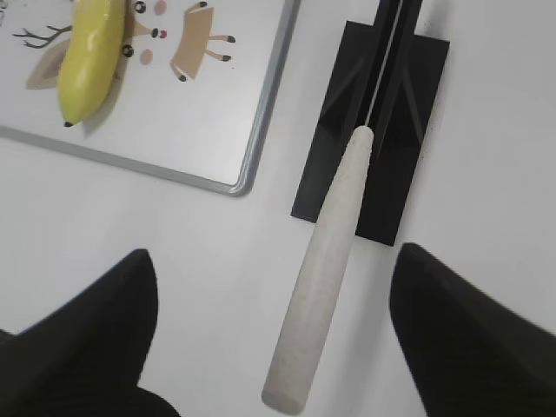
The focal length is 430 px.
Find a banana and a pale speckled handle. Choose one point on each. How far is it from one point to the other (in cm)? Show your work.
Banana: at (89, 64), depth ≈ 32.1 cm
Pale speckled handle: at (307, 321), depth ≈ 17.2 cm
Difference in the image plane ≈ 21.2 cm
Depth difference = 32.1 − 17.2 = 14.9 cm
Distance = √(difference in the image plane² + depth difference²) = √(21.2² + 14.9²) = 25.9 cm
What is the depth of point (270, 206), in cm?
32.8
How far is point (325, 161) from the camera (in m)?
0.32
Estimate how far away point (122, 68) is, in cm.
35.0
